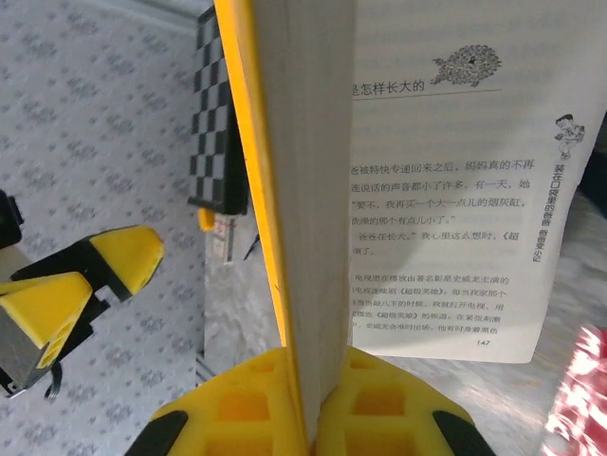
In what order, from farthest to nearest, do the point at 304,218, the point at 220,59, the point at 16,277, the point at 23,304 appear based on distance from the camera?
the point at 220,59 → the point at 16,277 → the point at 23,304 → the point at 304,218

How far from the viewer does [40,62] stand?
64.4 centimetres

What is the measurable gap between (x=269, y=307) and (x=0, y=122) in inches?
21.60

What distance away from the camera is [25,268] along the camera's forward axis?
263mm

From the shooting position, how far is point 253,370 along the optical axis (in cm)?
8.0

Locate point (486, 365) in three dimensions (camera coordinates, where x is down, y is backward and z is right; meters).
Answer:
(0.111, -0.299, 0.147)

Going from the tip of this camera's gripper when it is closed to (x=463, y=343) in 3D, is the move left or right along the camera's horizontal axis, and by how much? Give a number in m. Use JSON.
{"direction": "right", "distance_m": 0.089}

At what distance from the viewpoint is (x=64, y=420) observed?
2.262ft

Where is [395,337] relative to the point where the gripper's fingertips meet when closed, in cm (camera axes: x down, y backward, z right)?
(2.9, -12.3, 5.2)

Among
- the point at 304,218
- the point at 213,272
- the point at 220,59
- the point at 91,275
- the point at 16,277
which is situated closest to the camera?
the point at 304,218

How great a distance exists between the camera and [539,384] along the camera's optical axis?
267 millimetres

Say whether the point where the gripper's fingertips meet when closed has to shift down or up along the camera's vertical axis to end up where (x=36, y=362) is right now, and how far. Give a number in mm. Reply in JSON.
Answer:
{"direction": "down", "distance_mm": 39}

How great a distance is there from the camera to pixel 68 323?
21.0 centimetres

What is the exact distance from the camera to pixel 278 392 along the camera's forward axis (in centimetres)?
7.0

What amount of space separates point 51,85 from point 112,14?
183mm

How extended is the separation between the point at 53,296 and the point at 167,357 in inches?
26.03

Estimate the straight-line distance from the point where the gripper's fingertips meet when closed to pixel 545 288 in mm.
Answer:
160

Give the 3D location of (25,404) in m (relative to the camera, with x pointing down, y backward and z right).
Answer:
(0.311, -0.651, -0.496)

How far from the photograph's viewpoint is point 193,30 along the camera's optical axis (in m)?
0.782

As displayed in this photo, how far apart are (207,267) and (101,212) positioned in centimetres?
22.9

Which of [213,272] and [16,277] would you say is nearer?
[16,277]

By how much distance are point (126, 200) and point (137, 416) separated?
1.473 ft

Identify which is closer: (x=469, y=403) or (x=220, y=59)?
(x=469, y=403)

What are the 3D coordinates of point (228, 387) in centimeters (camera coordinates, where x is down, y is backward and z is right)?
(3.1, -7.2, -1.5)

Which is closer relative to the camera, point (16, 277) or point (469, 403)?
point (16, 277)

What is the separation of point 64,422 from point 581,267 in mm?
847

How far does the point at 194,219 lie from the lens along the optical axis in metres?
0.817
